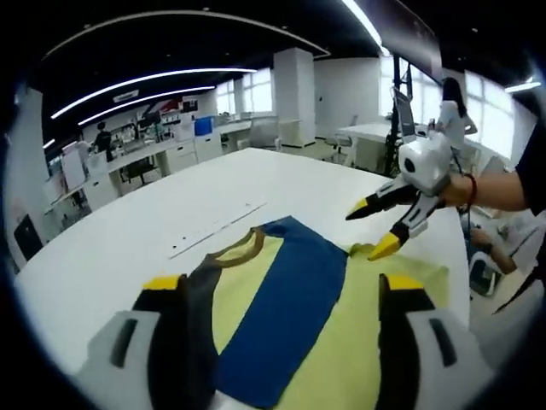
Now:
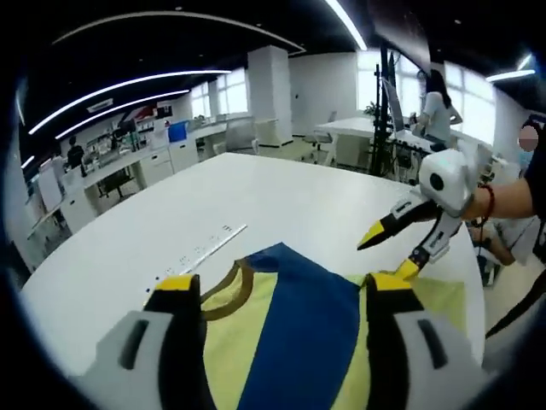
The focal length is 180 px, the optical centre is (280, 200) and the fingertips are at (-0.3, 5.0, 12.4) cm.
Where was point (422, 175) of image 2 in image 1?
[400, 162]
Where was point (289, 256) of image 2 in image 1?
[295, 226]
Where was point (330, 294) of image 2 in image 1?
[324, 256]
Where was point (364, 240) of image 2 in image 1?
[351, 212]
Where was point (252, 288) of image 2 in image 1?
[262, 247]
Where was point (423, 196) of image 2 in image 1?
[404, 181]
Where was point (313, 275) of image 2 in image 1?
[312, 241]
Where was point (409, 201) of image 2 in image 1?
[392, 184]
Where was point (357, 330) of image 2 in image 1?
[341, 286]
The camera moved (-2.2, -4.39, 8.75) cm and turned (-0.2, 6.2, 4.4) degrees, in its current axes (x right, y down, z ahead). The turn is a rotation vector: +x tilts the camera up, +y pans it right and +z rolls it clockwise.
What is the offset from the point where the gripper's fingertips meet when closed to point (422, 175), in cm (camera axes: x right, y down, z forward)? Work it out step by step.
In image 1: (400, 162)
Lens distortion: too large to triangulate
Depth ≈ 17.0 cm
Right of the camera ≈ 17.5 cm
Down from the camera ≈ -3.1 cm
Offset = (right, down, depth) − fingertips = (17.5, -3.1, 17.0) − (-0.3, 5.0, 12.4) = (17.8, -8.1, 4.6) cm
Between the fingers? no
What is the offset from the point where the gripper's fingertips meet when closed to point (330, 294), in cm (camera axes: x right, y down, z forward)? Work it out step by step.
In image 1: (324, 256)
Lens distortion: too large to triangulate
Depth ≈ 23.7 cm
Right of the camera ≈ 7.5 cm
Down from the camera ≈ 14.0 cm
Offset = (right, down, depth) − fingertips = (7.5, 14.0, 23.7) − (-0.3, 5.0, 12.4) = (7.8, 9.0, 11.3) cm
Between the fingers? no
